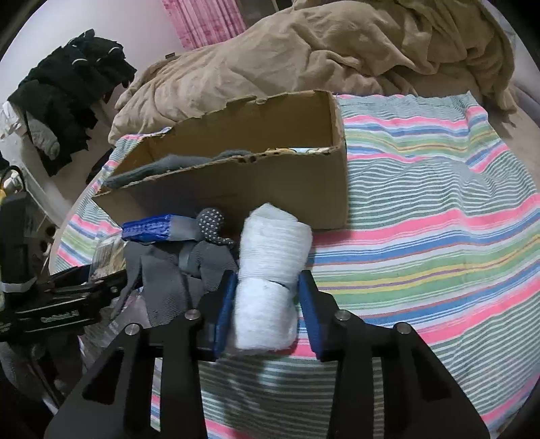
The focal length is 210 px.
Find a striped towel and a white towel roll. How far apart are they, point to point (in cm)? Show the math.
Striped towel: pixel (437, 249), depth ≈ 10.9 cm
White towel roll: pixel (274, 242), depth ≈ 11.6 cm
Offset across the image ≈ 11.6 cm
Depth offset = 11.6 − 10.9 = 0.7 cm
Total distance = √(offset across the image² + depth offset²) = √(11.6² + 0.7²) = 11.6 cm
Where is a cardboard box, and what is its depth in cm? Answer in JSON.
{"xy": [306, 185], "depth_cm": 11.7}
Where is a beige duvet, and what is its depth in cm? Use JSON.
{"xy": [394, 64], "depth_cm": 22.5}
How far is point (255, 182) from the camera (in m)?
0.122
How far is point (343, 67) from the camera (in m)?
0.265
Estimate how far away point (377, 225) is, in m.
0.143
